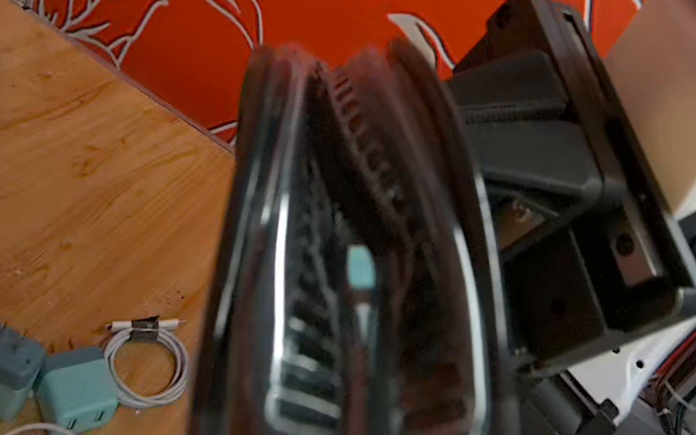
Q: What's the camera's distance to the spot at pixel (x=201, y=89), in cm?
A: roughly 82.8 centimeters
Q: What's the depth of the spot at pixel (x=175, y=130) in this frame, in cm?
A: roughly 73.1 centimeters
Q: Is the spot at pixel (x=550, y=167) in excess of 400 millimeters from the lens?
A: no
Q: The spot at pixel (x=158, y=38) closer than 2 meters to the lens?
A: yes
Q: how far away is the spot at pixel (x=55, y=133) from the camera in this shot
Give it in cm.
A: roughly 61.9 centimeters
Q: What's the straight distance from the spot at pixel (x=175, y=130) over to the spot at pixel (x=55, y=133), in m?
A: roughly 0.146 meters
